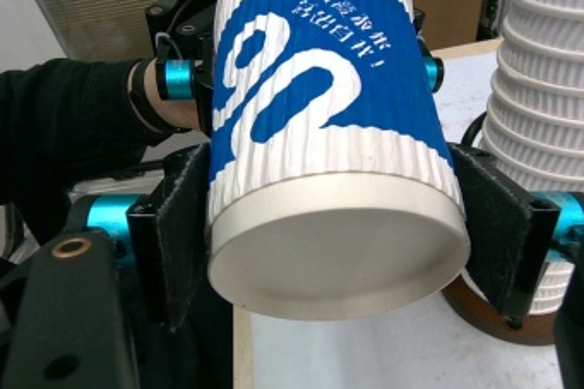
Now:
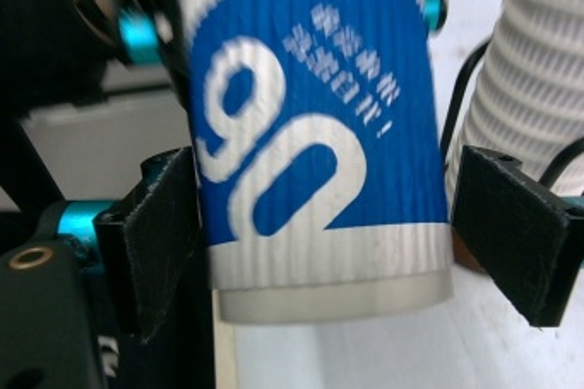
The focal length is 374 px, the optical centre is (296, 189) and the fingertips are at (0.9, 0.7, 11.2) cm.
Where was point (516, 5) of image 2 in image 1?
[501, 85]
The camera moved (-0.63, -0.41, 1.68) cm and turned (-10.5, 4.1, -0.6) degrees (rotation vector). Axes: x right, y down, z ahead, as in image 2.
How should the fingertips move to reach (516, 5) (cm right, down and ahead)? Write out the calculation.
In image 1: (501, 85)
Lens distortion: small
With the camera's turn undone = (501, 85) rotated by (10.5, -4.1, 0.6) degrees = (482, 14)
Disparity in x = 482 - 516 = -34 px
Pixels from centre = 482 - 296 = 186 px
Depth = (focal length * move right - pixels from centre * move ahead) / disparity = (374 * (-0.63) - 186 * 1.68) / (-34) = (-235.62 - 312.48) / (-34) = -548.1 / (-34) = 16.1 cm
Right of the camera ~ 9.6 cm
Down from the camera ~ -8.0 cm
From the fingertips = (right, down, depth) - fingertips = (9.6, -8.0, 16.1) - (0.9, 0.7, 11.2) = (8.7, -8.7, 4.9) cm
Between the fingers? no
